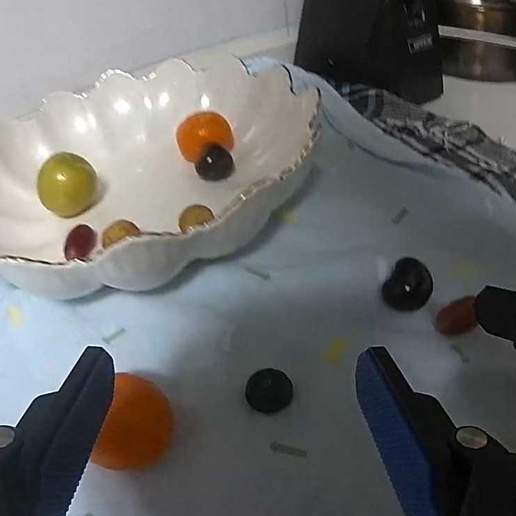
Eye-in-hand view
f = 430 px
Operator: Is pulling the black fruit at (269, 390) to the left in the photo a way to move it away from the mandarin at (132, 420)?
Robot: no
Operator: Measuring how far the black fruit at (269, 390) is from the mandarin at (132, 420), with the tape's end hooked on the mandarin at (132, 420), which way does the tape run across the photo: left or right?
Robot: right
